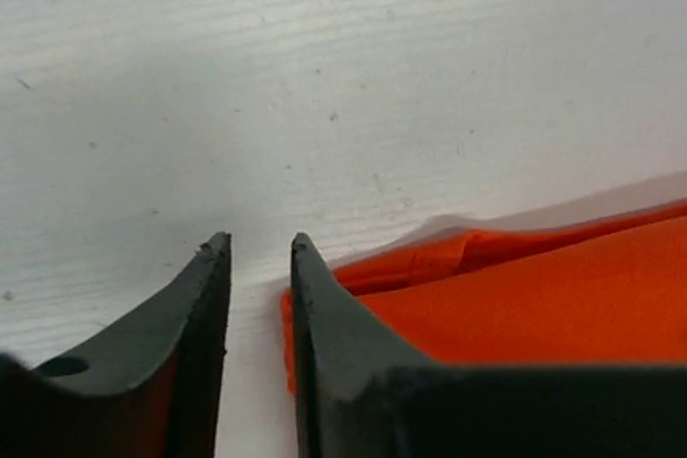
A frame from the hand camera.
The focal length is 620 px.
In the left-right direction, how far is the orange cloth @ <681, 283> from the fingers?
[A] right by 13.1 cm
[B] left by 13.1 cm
[A] right by 13.1 cm
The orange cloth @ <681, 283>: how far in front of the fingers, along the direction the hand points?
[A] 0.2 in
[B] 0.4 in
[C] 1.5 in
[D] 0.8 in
[D] 0.8 in
